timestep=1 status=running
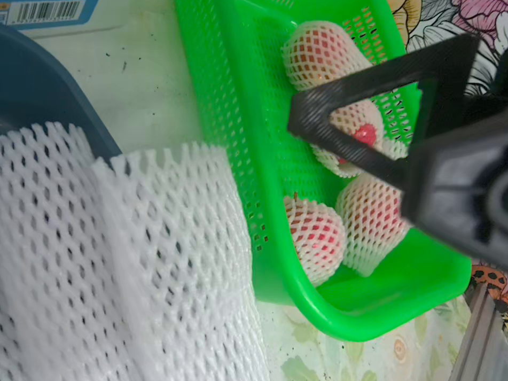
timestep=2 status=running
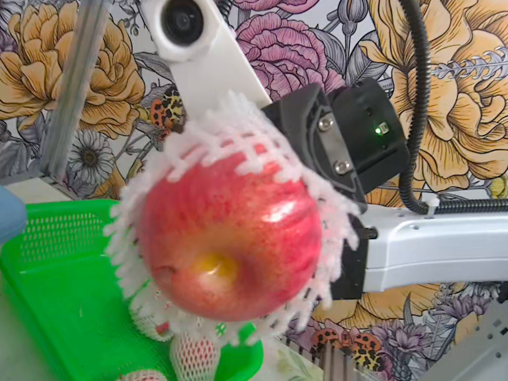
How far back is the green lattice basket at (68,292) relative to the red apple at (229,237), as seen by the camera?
17.1 inches
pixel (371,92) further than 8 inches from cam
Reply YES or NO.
YES
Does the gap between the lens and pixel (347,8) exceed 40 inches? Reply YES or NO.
NO
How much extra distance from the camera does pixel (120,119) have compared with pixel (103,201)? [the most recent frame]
6.4 inches
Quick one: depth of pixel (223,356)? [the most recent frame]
20.6 inches
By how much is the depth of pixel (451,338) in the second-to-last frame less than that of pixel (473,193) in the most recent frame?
6.8 inches
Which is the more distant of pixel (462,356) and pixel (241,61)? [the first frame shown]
pixel (462,356)
